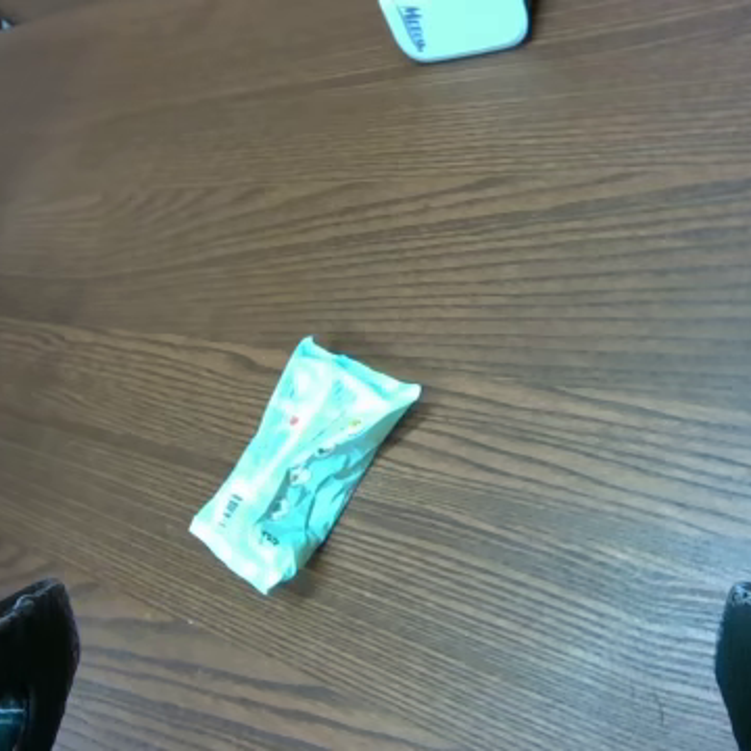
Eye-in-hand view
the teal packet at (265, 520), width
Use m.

0.056m

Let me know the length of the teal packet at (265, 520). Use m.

0.119m

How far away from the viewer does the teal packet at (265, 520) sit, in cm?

32.4cm

